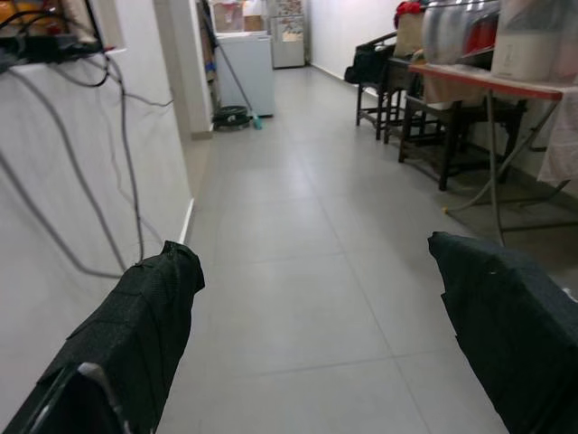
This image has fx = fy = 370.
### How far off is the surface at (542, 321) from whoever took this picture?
6.5 centimetres

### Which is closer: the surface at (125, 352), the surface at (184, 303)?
the surface at (125, 352)

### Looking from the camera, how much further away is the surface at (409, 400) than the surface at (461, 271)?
84.0 centimetres

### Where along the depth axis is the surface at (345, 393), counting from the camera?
95.3 centimetres

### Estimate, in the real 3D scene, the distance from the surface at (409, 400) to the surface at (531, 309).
100.2 centimetres

